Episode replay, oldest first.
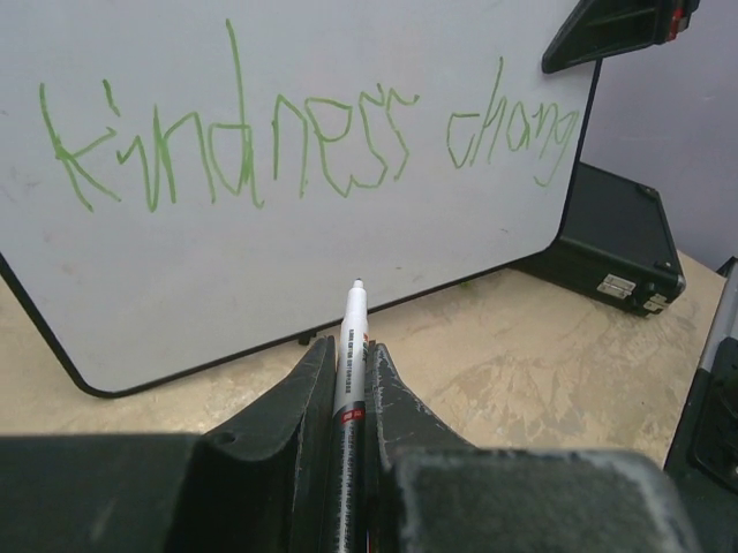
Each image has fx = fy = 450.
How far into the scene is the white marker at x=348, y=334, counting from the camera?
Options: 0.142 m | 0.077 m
0.142 m
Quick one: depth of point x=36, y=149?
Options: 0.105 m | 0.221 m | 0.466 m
0.221 m
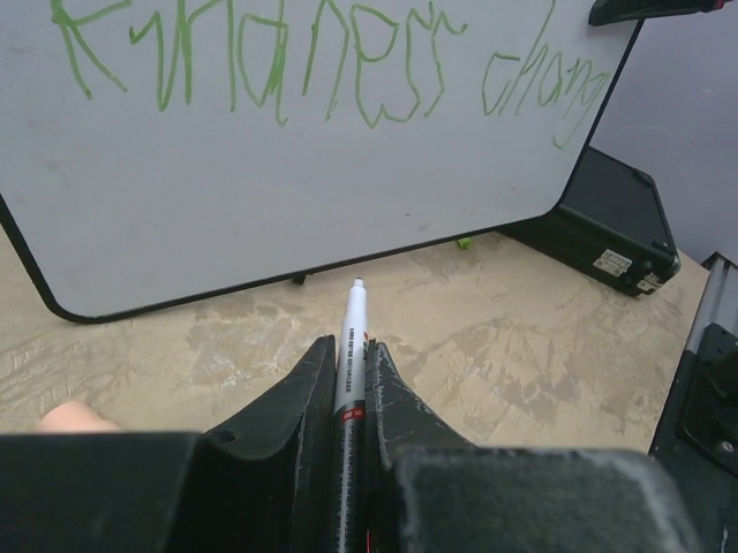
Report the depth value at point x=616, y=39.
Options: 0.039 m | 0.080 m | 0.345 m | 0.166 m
0.345 m
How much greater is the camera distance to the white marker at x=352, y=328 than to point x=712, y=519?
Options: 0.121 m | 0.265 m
0.121 m
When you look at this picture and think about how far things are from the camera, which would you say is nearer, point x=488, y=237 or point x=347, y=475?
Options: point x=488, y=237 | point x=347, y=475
point x=347, y=475
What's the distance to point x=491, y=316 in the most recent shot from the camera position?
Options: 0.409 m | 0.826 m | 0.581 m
0.409 m
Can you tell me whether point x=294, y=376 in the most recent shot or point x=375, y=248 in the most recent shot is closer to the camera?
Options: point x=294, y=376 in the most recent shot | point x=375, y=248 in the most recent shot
point x=294, y=376 in the most recent shot
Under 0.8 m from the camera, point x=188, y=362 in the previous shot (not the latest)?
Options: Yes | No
Yes
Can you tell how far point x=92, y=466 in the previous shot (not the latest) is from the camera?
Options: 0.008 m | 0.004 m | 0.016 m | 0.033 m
0.033 m
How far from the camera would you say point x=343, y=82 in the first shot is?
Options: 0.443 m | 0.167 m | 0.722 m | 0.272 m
0.272 m
